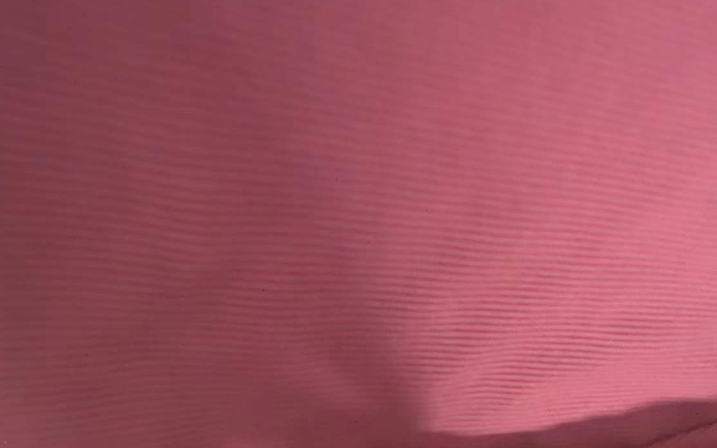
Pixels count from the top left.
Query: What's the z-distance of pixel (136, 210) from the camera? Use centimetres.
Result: 7.1
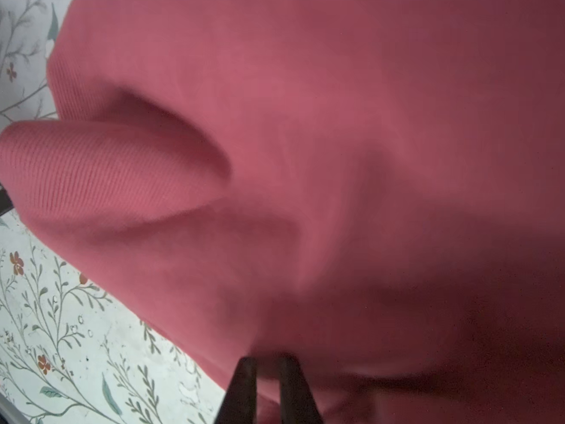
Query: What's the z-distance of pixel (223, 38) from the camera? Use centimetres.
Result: 8.4
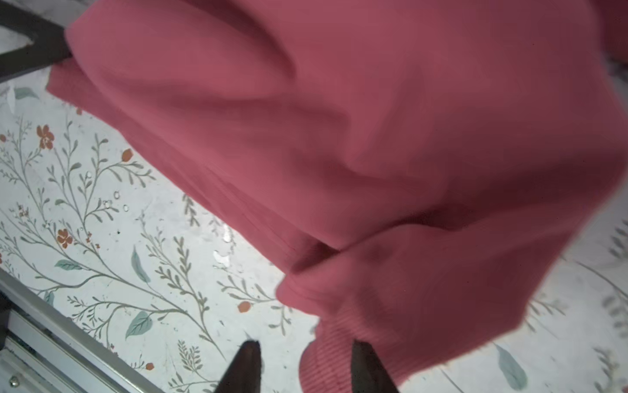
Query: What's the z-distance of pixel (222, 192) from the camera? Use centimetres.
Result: 18.6
